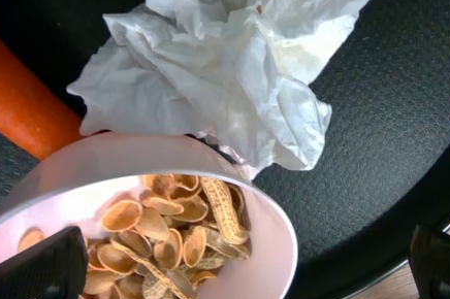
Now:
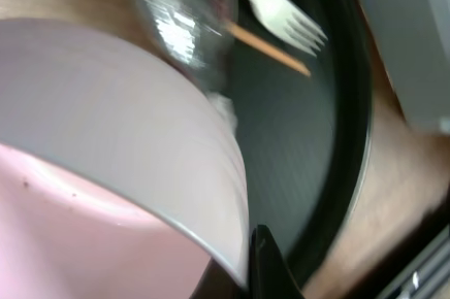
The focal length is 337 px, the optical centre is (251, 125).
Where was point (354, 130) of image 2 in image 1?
out of view
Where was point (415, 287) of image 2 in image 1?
out of view
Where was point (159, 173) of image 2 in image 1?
moved
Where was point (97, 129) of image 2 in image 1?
moved
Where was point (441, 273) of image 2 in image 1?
out of view
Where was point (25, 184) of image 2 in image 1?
out of view
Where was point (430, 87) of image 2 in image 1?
out of view
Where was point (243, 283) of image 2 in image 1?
on the gripper
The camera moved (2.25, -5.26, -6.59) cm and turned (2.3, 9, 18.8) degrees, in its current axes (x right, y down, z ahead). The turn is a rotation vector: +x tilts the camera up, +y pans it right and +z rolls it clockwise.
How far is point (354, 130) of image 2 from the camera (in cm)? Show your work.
Match in image 1: out of view, so can't triangulate
Depth: about 27.6 cm
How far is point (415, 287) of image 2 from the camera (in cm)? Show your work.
Match in image 1: out of view, so can't triangulate
Depth: about 32.8 cm
